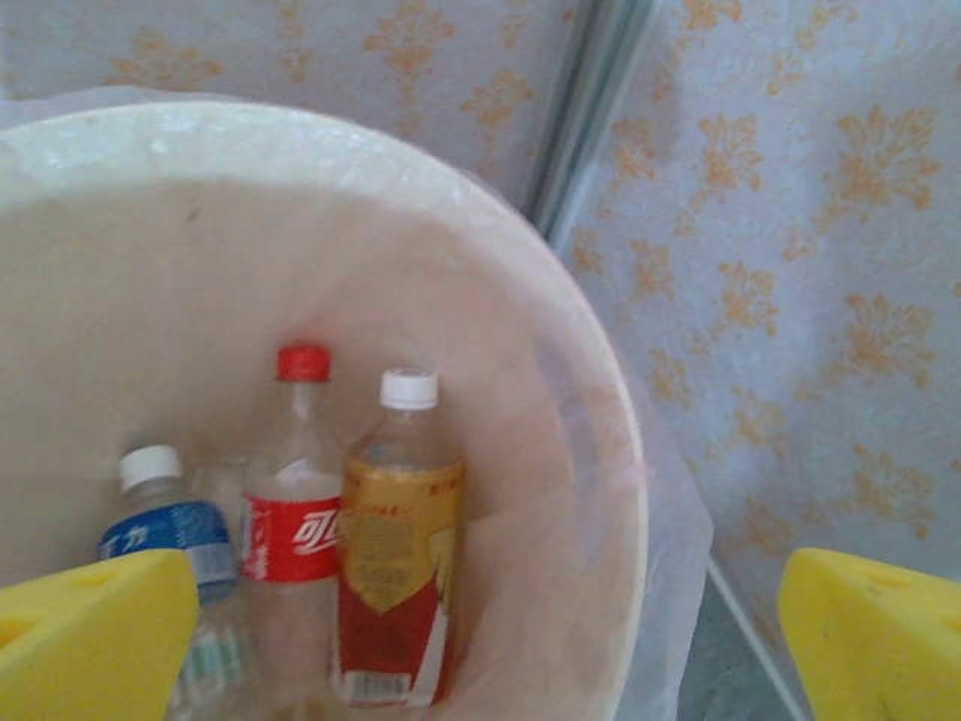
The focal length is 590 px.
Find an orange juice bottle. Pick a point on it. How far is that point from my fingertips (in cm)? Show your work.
Where the fingertips would meet: at (488, 576), depth ≈ 9.3 cm
Orange juice bottle: at (398, 539), depth ≈ 29.8 cm
Ahead = object depth - fingertip depth = 29.8 - 9.3 = 20.5 cm
Right of the fingertips ≈ -4.5 cm
Down from the fingertips ≈ 5.9 cm
Straight-line distance = √(ahead² + right² + down²) = √(20.5² + (-4.5)² + 5.9²) = 21.8 cm
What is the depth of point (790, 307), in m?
0.355
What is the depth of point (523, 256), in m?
0.203
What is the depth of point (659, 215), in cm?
43.7
